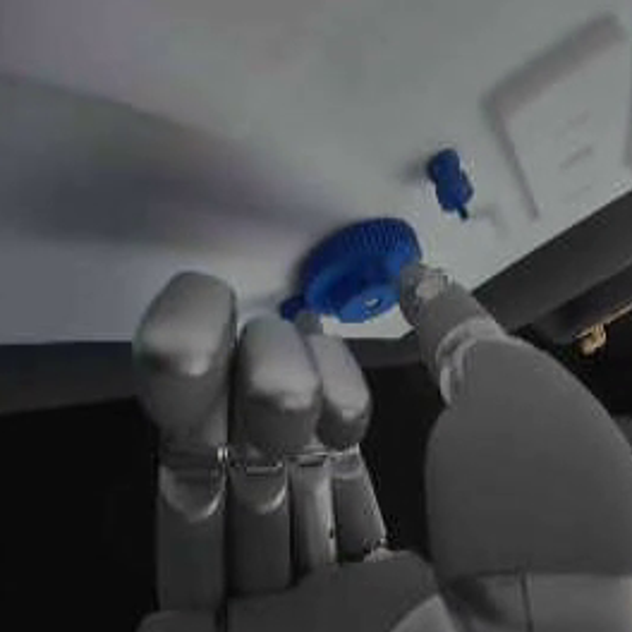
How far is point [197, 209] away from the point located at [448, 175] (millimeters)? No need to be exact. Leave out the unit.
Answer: 86
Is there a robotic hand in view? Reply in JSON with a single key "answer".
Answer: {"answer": "yes"}
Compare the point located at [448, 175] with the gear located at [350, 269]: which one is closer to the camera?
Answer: point located at [448, 175]
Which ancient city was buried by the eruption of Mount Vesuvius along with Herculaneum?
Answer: Pompeii
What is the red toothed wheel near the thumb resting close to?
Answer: It's blue, and it's near the surface's edge.
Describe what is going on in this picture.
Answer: A grey robotic hand reaches toward a blue toothed wheel near the edge of a pale surface. Another, smaller blue part lies farther back on the surface. The area below the edge is very dark.
